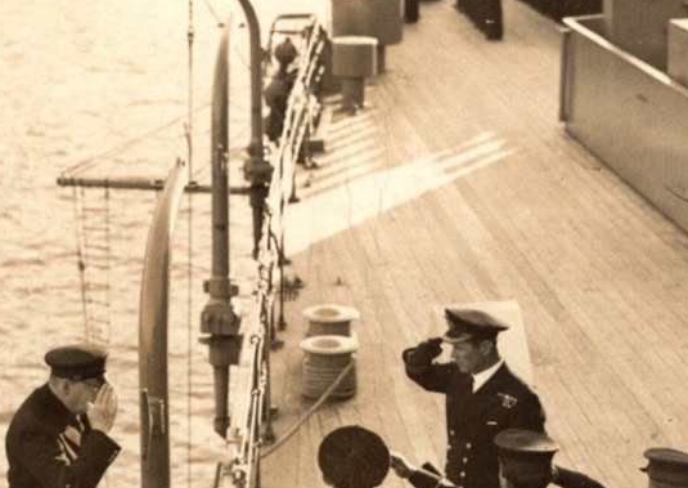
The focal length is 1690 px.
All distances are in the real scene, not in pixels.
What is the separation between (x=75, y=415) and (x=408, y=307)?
5.46 meters

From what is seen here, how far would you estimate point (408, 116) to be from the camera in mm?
16038

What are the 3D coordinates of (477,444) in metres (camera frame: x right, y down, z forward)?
(0.47, 0.70, 5.90)

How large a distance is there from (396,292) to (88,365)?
5.81 metres

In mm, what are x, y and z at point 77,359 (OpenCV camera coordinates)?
(-821, 357, 5198)

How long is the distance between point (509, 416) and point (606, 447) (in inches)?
102

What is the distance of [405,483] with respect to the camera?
7.75 m

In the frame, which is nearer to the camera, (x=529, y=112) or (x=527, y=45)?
(x=529, y=112)

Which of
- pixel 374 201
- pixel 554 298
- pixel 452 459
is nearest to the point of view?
pixel 452 459

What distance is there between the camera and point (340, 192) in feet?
44.8

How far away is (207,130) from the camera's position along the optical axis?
3667 cm

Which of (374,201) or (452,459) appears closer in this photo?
(452,459)

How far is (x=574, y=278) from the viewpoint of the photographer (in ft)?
35.9

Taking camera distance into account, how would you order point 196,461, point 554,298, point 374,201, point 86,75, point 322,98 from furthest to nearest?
point 86,75, point 196,461, point 322,98, point 374,201, point 554,298

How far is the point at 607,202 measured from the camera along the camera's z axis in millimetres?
12421

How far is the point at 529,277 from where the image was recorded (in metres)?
11.0

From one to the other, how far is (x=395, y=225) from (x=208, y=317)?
199 centimetres

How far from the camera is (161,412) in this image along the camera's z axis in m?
6.14

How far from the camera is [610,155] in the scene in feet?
43.6

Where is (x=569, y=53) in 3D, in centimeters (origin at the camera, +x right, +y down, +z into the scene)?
(191, -162, 1448)

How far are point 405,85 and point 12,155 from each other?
868 inches

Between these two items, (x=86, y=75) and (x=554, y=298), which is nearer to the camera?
(x=554, y=298)

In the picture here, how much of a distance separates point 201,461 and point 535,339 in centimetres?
1668
